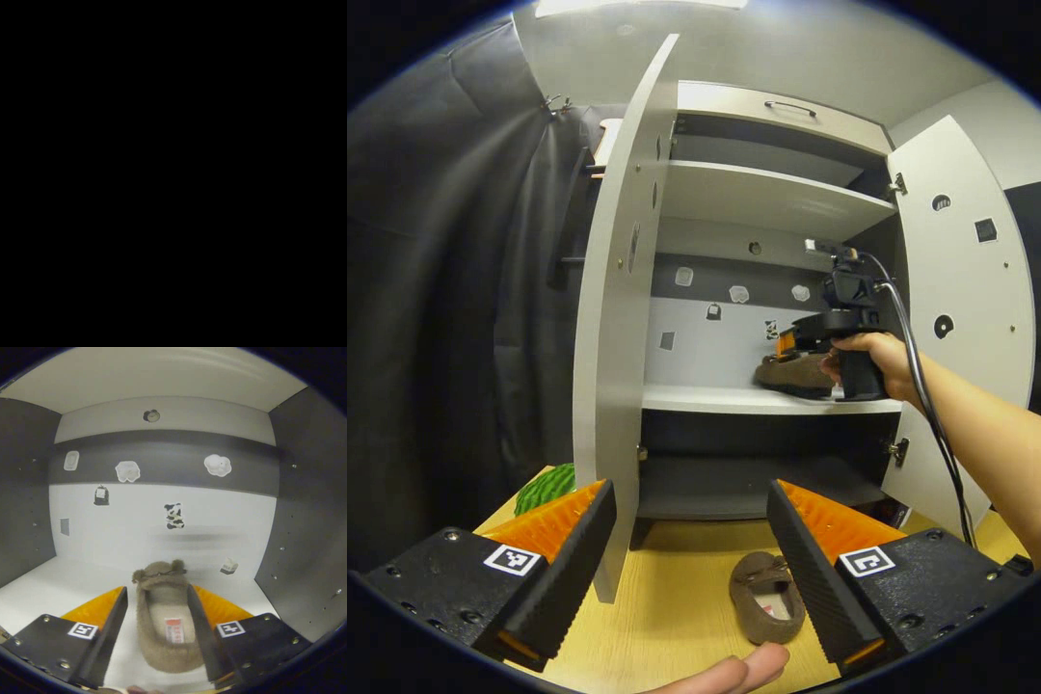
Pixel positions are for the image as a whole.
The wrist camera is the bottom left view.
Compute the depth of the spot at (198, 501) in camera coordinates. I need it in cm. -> 27.7
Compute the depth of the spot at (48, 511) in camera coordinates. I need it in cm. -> 28.6
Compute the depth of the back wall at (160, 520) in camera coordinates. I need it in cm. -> 28.9
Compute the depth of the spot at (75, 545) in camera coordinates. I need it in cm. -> 31.1
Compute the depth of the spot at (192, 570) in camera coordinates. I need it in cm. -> 31.3
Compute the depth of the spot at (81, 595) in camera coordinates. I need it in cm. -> 21.1
